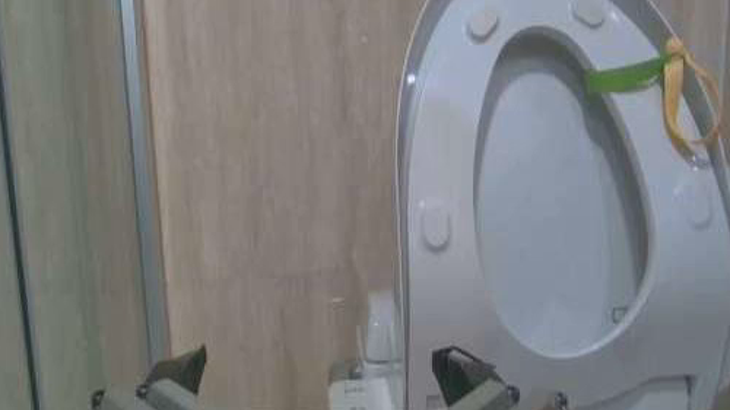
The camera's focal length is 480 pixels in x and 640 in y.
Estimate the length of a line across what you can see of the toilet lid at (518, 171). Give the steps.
Actual size ≈ 36.4 cm
Opposite edges: (397, 174), (725, 168)
Apparent size = sqrt((725 - 397)^2 + (174 - 168)^2) = 328 px
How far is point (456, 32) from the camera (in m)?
0.579
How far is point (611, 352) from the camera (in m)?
0.542
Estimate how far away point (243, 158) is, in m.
0.878
